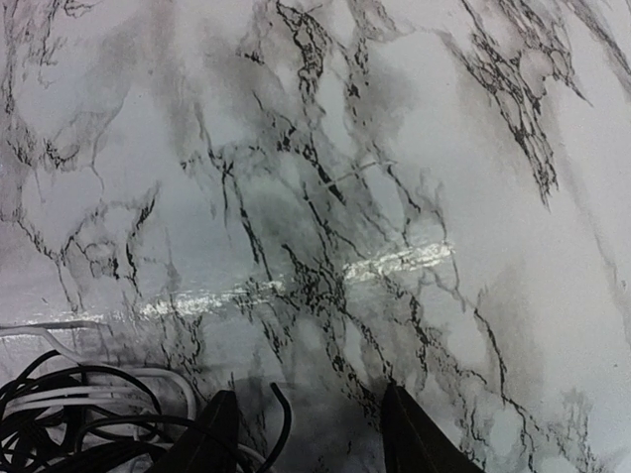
[INFO] depth at the point at (x=96, y=401) (cm): 9.4
[INFO] depth at the point at (x=463, y=446) (cm): 9.5
[INFO] distance from the point at (x=96, y=401) to the point at (x=463, y=446) (cm): 12.9
[INFO] estimated depth of the point at (x=388, y=201) (cm): 10.1
[INFO] range to the point at (x=113, y=216) (cm): 10.0
[INFO] the point at (x=586, y=235) depth estimate (cm): 10.1
[INFO] the point at (x=438, y=341) depth estimate (cm): 9.8
